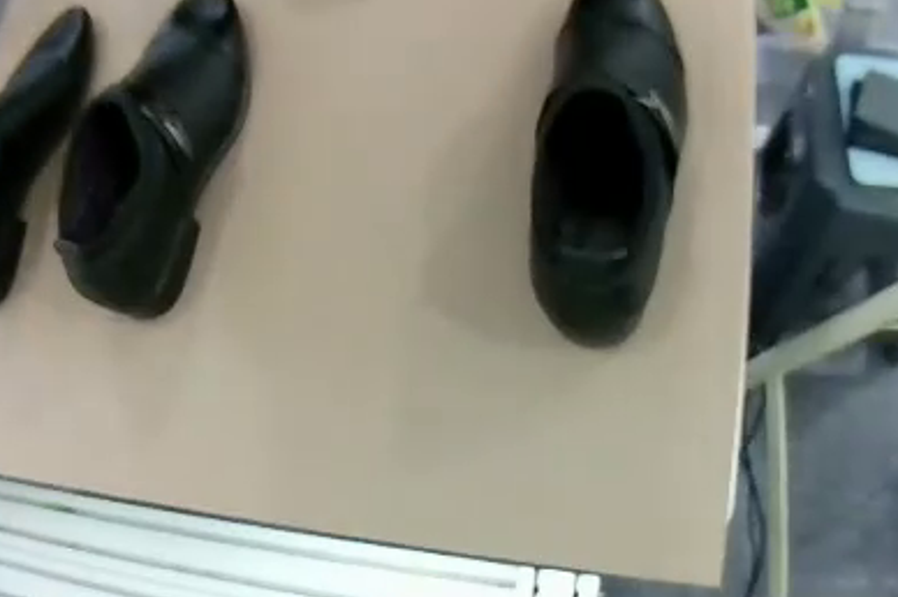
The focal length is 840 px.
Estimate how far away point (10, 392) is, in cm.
56.5
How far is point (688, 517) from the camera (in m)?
0.48
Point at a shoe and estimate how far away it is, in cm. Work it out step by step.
Pixel: (609, 135)
Edge pixels: (537, 141), (674, 168)
Apparent size = √((674 − 537)² + (168 − 141)²) = 140 px
True size ≈ 7.7 cm
Distance = focal length × true size ÷ apparent size = 840 × 7.7 ÷ 140 = 46.2 cm
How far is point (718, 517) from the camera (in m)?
0.48
